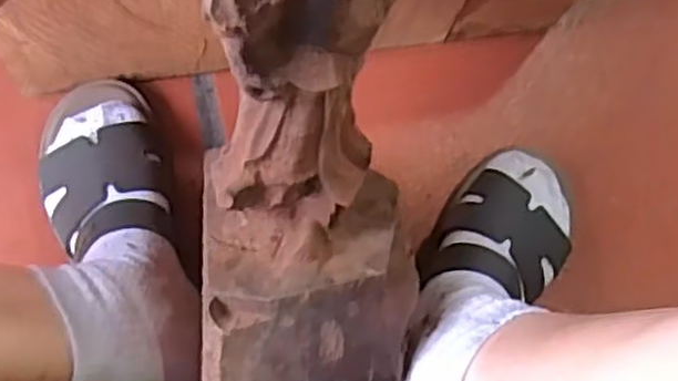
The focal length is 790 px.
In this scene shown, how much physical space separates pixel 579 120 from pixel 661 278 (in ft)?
0.482

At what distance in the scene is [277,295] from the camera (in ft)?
1.354

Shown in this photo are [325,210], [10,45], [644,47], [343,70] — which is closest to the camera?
[343,70]

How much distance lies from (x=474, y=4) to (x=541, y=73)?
4.25 inches

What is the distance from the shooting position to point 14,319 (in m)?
0.408

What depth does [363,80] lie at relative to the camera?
61.0cm

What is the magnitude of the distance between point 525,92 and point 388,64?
118mm

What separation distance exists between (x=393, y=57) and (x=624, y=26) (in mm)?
205

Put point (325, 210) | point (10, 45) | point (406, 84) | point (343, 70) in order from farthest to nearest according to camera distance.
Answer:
point (406, 84), point (10, 45), point (325, 210), point (343, 70)

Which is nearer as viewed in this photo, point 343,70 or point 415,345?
point 343,70

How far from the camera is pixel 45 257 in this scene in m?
0.559

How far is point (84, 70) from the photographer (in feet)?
1.821

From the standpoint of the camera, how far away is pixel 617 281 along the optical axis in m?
0.639

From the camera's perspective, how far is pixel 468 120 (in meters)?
0.627

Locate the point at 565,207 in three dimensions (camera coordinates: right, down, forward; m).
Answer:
(0.166, 0.013, 0.587)

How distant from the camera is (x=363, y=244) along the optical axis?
1.478 feet

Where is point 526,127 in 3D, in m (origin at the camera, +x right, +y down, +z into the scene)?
(0.150, -0.050, 0.641)

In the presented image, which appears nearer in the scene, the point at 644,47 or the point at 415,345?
the point at 415,345

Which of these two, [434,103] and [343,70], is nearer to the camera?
[343,70]

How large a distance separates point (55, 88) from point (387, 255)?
0.289 metres

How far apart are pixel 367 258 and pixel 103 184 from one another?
194 mm

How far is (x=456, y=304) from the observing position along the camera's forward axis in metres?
0.489

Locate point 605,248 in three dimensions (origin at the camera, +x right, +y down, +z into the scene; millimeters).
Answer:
(214, 47, 642)
